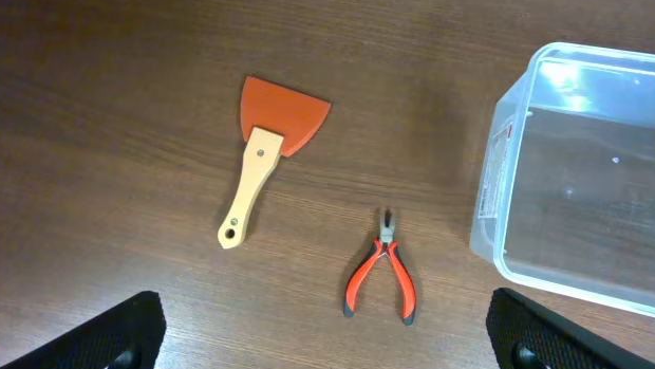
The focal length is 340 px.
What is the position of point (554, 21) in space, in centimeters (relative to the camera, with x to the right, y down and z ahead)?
(24.0, -17.2, 36.0)

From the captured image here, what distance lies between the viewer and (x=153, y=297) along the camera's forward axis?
0.301 feet

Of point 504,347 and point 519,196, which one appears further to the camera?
point 519,196

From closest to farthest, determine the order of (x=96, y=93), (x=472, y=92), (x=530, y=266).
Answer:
1. (x=530, y=266)
2. (x=472, y=92)
3. (x=96, y=93)

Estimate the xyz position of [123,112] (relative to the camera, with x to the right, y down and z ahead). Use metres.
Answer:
(-0.236, -0.083, 0.394)

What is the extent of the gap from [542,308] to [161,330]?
98 millimetres

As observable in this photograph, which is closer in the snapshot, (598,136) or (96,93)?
(598,136)

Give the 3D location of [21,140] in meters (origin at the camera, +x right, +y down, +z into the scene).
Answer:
(-0.362, -0.053, 0.403)

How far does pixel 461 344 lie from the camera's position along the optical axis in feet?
1.104

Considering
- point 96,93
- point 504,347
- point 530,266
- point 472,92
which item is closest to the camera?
point 504,347

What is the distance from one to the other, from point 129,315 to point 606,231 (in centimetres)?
41.1

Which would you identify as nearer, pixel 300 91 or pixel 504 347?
pixel 504 347

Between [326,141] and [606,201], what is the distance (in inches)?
11.33

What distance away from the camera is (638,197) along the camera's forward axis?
1.098 feet

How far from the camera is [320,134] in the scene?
1.215ft

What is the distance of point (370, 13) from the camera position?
0.379 m

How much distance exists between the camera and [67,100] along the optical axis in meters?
0.402

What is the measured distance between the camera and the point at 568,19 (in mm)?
359

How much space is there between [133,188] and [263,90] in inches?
7.21

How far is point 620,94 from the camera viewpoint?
29.4 centimetres

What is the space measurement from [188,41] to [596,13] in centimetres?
44.5

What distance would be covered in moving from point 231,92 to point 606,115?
39.0 centimetres

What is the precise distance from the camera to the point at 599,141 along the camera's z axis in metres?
0.343
